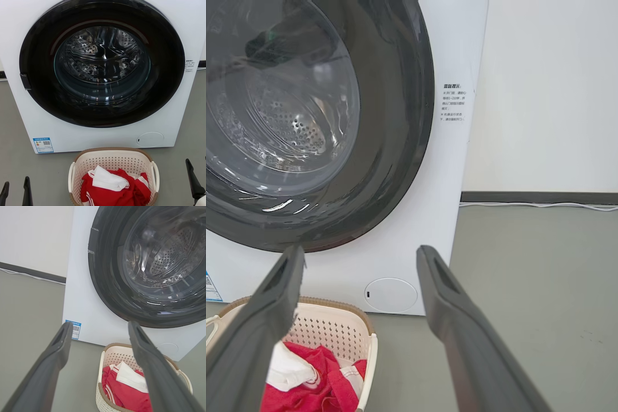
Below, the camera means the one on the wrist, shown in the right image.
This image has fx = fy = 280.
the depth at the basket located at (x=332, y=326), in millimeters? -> 513 millimeters.
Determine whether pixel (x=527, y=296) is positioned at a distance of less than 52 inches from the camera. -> Yep.
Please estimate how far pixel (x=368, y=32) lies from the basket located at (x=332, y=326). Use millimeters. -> 475 millimeters.
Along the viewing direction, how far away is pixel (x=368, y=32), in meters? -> 0.303 meters.
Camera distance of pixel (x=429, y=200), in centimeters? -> 46.3 centimeters.
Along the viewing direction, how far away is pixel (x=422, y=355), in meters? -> 0.569 meters.
